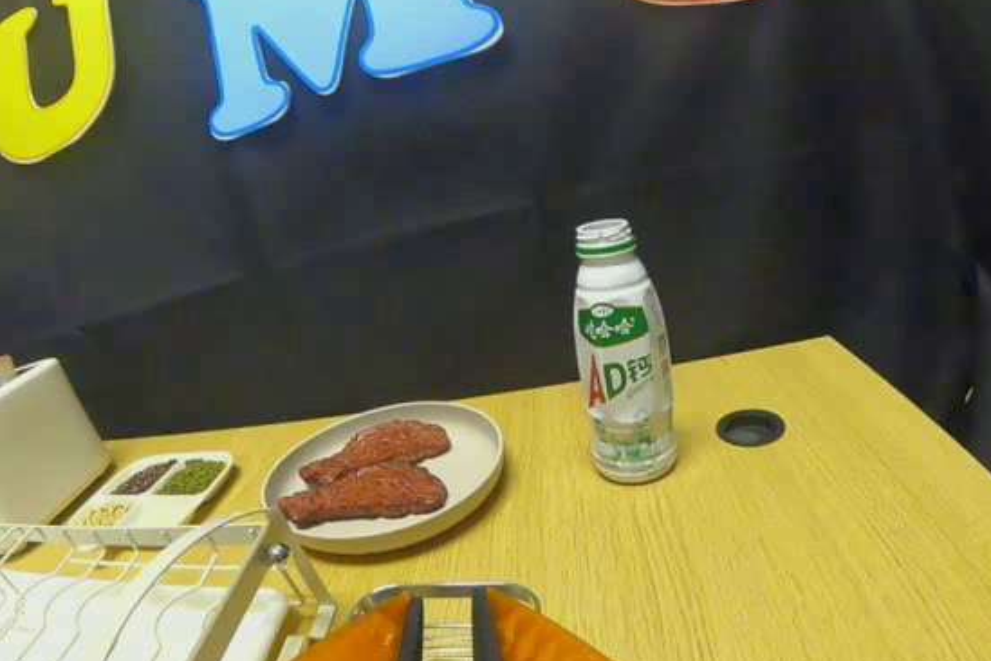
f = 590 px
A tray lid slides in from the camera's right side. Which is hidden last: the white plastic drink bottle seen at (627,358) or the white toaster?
the white toaster
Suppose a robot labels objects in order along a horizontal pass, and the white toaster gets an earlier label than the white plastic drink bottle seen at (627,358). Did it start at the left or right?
left
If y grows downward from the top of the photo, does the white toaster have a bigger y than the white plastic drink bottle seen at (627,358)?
yes
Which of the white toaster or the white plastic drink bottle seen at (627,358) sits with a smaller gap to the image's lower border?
the white toaster
